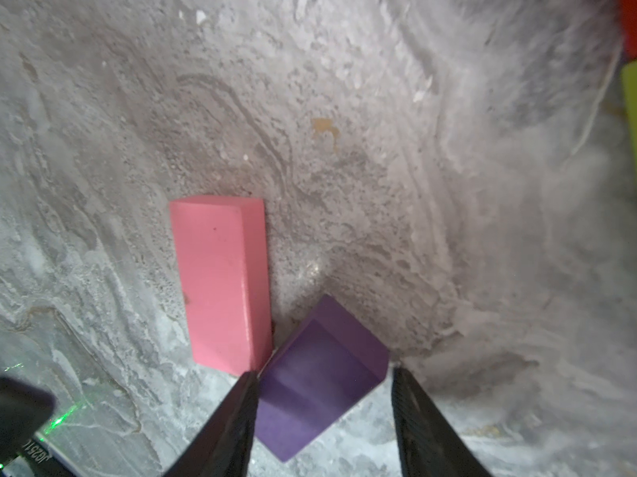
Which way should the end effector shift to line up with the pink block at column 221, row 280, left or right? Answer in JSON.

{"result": "left"}

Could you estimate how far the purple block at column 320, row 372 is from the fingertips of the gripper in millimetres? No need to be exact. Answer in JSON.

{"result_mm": 15}

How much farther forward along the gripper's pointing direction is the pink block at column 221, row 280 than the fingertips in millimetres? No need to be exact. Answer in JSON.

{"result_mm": 9}

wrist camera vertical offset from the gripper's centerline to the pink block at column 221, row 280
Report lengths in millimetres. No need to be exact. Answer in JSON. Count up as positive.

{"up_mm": 36}

